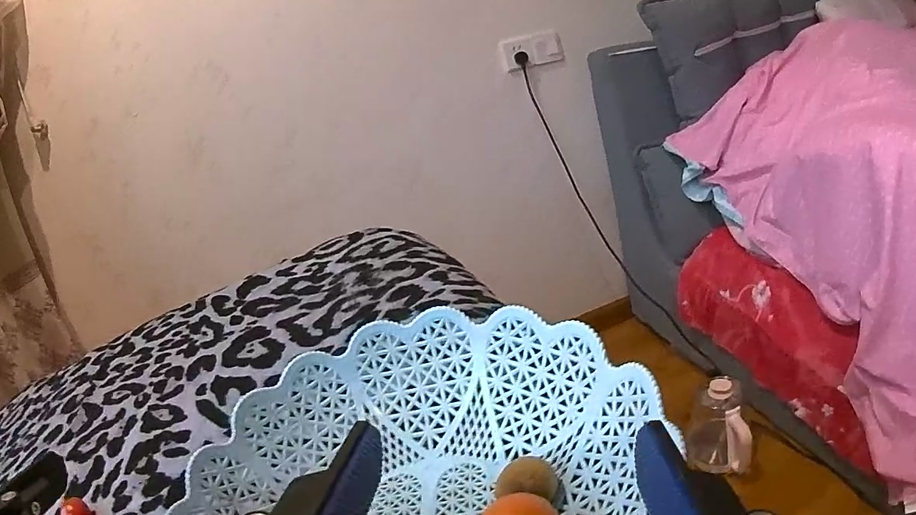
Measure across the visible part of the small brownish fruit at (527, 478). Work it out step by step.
Physical size ≈ 2.6 cm
Endpoints: (498, 476), (559, 482)
Size in the image = √((559 − 498)² + (482 − 476)²) = 61 px
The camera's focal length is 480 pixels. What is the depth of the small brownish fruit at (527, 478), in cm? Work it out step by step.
Distance = focal length × physical size ÷ size in the image = 480 × 2.6 ÷ 61 = 20.5 cm
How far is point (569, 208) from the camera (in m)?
1.385
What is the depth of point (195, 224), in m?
1.054
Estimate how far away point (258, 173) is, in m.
1.071
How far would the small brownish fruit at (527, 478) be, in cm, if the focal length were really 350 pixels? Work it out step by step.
Distance = focal length × physical size ÷ size in the image = 350 × 2.6 ÷ 61 = 14.9 cm
